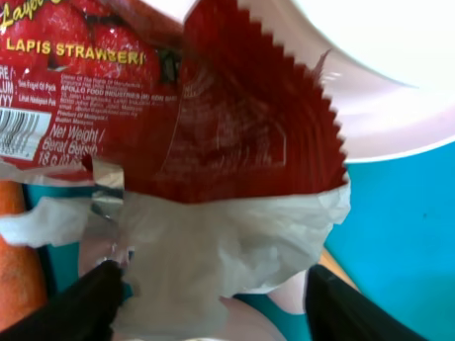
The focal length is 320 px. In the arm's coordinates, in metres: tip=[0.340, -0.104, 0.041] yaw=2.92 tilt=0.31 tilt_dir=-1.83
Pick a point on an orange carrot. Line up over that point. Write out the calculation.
Orange carrot: at (1, 278)
Spot straight below the gripper: (211, 277)
Error right in the picture ≈ -0.076 m
Error up in the picture ≈ -0.011 m
Picture right, in the arm's axes = (cos(yaw), sin(yaw)) = (cos(2.92), sin(2.92)) = (-0.976, 0.220)
Picture up, in the arm's axes = (-sin(yaw), cos(yaw)) = (-0.220, -0.976)
Move = error right × picture right + error up × picture up = -0.076 × (-0.976, 0.220) + (-0.011) × (-0.220, -0.976) = (0.077, -0.006) m
Target = tip + move = (0.340, -0.104) + (0.077, -0.006) = (0.417, -0.110) m
Length of the move = √(0.077² + (-0.006)²) = 0.077 m
Lined up before the move (within 0.02 m)? 0.077 ≥ 0.02, so no
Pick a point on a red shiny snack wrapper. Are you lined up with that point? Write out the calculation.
Red shiny snack wrapper: at (45, 84)
Spot straight below the gripper: (211, 277)
Error right in the picture ≈ -0.054 m
Error up in the picture ≈ 0.058 m
Picture right, in the arm's axes = (cos(yaw), sin(yaw)) = (cos(2.92), sin(2.92)) = (-0.976, 0.220)
Picture up, in the arm's axes = (-sin(yaw), cos(yaw)) = (-0.220, -0.976)
Move = error right × picture right + error up × picture up = -0.054 × (-0.976, 0.220) + 0.058 × (-0.220, -0.976) = (0.040, -0.068) m
Target = tip + move = (0.340, -0.104) + (0.040, -0.068) = (0.380, -0.172) m
Length of the move = √(0.040² + (-0.068)²) = 0.079 m
Lined up (within 0.02 m)? 0.079 ≥ 0.02, so no
